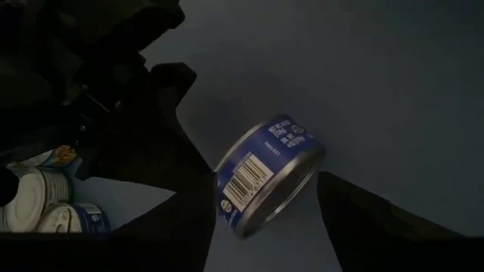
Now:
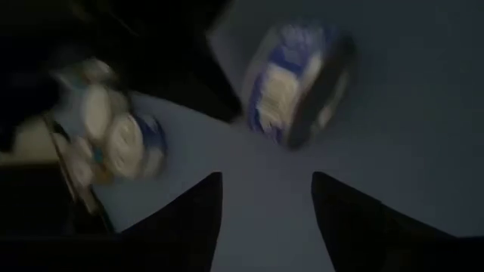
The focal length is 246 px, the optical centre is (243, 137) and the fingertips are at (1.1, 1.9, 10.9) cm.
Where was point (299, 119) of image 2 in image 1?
[262, 207]
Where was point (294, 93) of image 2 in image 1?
[266, 182]
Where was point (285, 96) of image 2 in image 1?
[257, 185]
